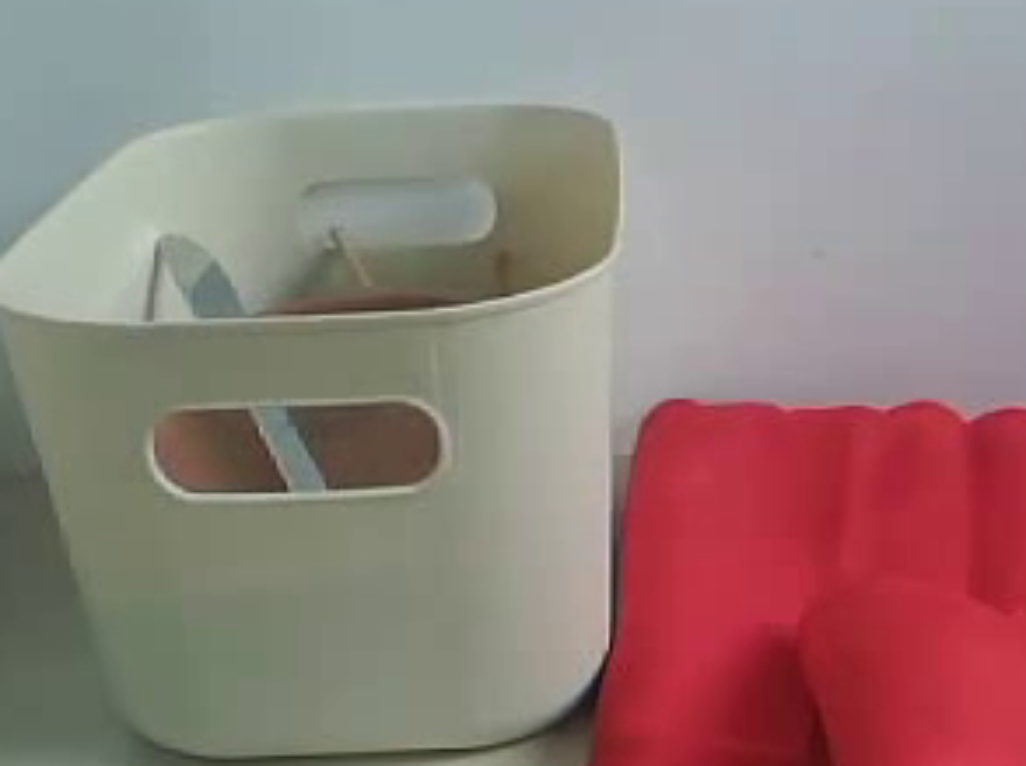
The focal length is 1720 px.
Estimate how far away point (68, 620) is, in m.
0.612
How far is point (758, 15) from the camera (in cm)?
63.4
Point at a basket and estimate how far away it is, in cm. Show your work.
Position in the image: (432, 610)
Edges: (39, 444), (606, 421)
Span in the image = √((606 − 39)² + (444 − 421)²) = 567 px
Real span ≈ 15.6 cm
Depth = focal length × real span ÷ span in the image = 1720 × 15.6 ÷ 567 = 47.3 cm
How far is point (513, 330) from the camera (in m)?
0.449
